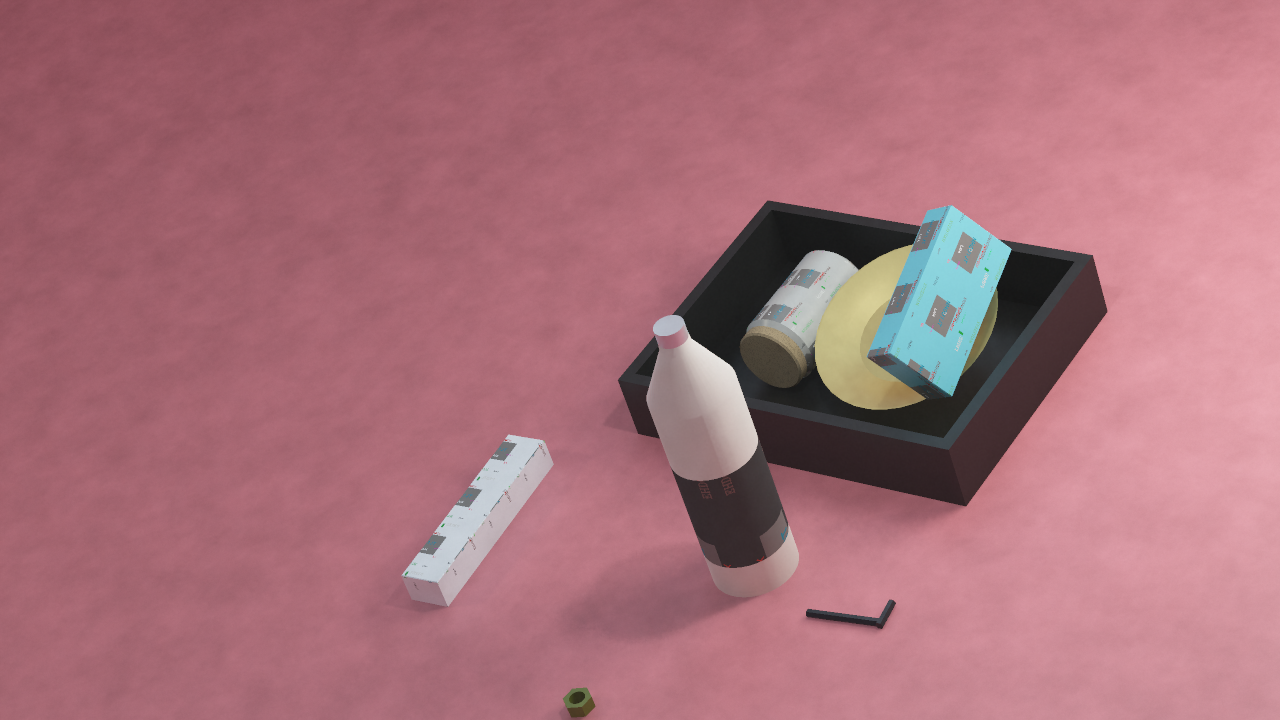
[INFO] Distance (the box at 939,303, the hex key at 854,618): 0.34 m
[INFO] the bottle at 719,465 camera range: 3.31 m
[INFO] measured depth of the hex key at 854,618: 3.34 m
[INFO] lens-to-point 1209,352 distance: 3.50 m
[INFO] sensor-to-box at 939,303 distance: 3.46 m
